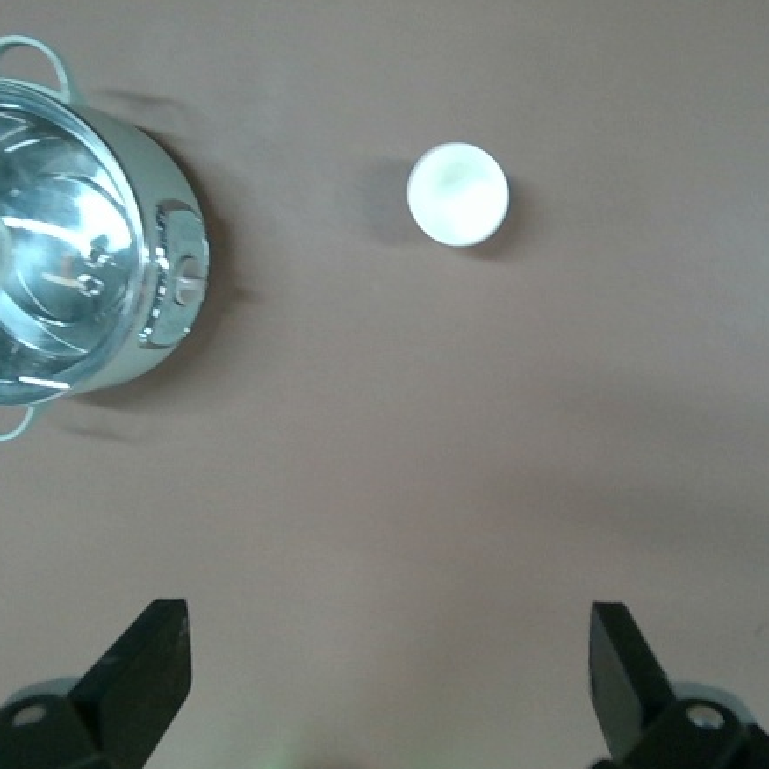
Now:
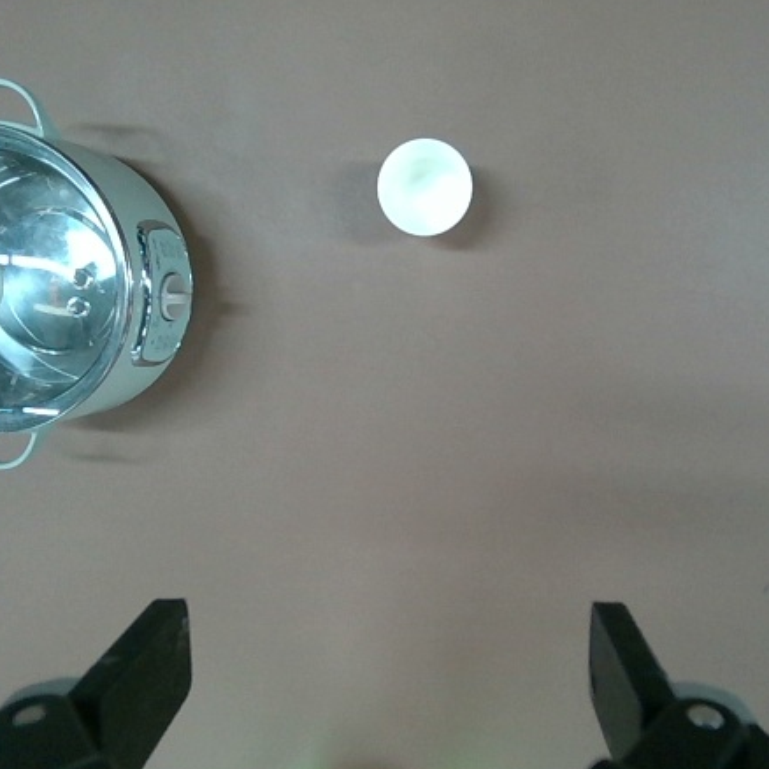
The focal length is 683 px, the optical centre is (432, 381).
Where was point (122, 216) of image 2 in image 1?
[141, 191]
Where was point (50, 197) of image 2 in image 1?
[66, 162]
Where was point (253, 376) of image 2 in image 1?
[261, 367]
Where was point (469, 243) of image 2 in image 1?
[496, 253]
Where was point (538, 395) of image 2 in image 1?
[549, 415]
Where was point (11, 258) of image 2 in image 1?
[22, 223]
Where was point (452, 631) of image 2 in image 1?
[437, 642]
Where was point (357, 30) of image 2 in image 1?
[402, 21]
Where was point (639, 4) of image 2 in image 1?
[696, 25]
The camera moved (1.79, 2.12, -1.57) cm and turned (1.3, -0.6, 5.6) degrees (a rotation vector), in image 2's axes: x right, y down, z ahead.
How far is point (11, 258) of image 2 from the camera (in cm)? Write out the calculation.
Same point in image 1: (22, 223)
Lens distortion: small
Without the rotation = (22, 223) rotated by (-1.3, 0.6, -5.6) degrees = (21, 280)
Parallax in y = 280 - 258 = 22 px
Pixels from centre = 280 - 381 = -101 px
Depth = (focal length × move down - pixels from centre × move ahead) / parallax = (683 × 2.12 - (-101) × (-1.57)) / 22 = (1447.96 - 158.57) / 22 = 1289.39 / 22 = 58.6 cm
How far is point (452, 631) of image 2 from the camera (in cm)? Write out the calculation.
Same point in image 1: (437, 642)
Lens distortion: small
Without the rotation = (437, 642) rotated by (-1.3, 0.6, -5.6) degrees = (471, 658)
Parallax in y = 658 - 631 = 27 px
Pixels from centre = 658 - 381 = 277 px
Depth = (focal length × move down - pixels from centre × move ahead) / parallax = (683 × 2.12 - 277 × (-1.57)) / 27 = (1447.96 - (-434.89)) / 27 = 1882.85 / 27 = 69.7 cm
